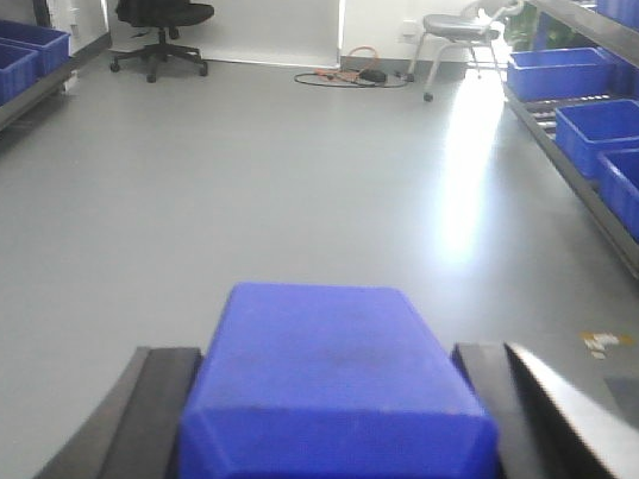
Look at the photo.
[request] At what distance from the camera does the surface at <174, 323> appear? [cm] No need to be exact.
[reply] 168
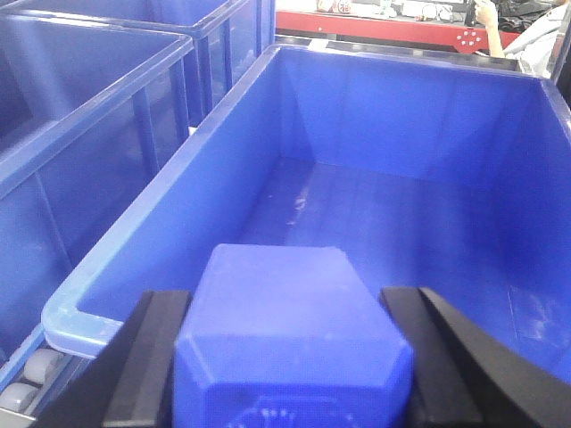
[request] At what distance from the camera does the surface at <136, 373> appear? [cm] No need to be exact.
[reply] 8
